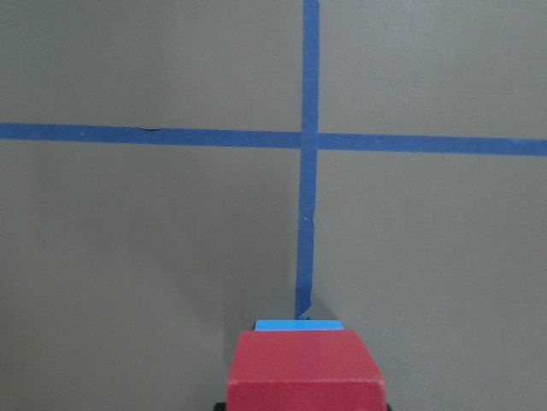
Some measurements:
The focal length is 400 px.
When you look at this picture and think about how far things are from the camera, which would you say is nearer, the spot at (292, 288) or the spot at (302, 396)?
spot at (302, 396)

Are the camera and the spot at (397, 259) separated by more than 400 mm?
No

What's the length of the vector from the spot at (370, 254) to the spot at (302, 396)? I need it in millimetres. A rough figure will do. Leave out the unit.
125

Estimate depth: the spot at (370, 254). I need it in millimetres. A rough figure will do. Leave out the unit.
239

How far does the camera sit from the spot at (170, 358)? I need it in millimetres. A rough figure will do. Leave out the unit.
240

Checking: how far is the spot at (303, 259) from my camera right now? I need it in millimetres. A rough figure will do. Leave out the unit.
240

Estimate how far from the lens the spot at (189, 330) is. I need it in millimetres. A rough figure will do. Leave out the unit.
240

